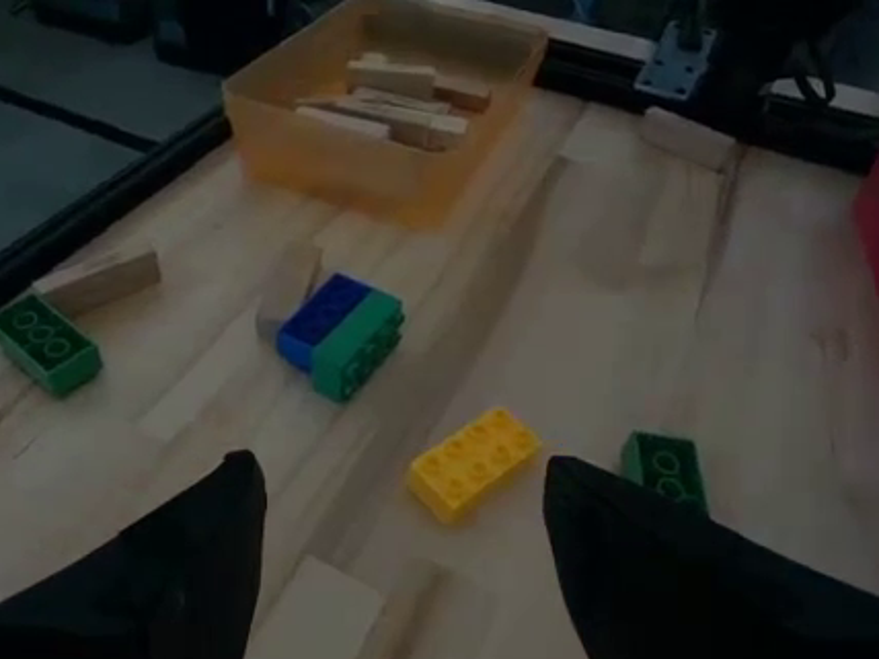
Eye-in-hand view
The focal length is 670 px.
If the picture were mirrored horizontally, on which side of the yellow brick located at (x=456, y=473) would the tan wooden block located at (x=105, y=278) show up, left or right?
a: right b: left
a
Of the yellow brick located at (x=456, y=473) or the tan wooden block located at (x=105, y=278), which one would someone be wrong to call the one on the right in this photo?
a: the yellow brick b: the tan wooden block
b
